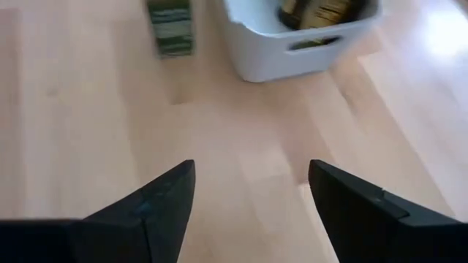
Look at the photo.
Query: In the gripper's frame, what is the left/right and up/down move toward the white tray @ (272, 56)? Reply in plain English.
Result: Go 2.3 cm right and 4.4 cm up.
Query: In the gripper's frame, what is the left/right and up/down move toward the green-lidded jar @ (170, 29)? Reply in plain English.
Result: Go 7.2 cm left and 6.7 cm up.
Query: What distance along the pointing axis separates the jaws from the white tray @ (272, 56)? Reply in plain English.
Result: Roughly 12.8 cm ahead of the tips.
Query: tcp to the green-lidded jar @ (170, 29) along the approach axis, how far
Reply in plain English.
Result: Still 14.9 cm.
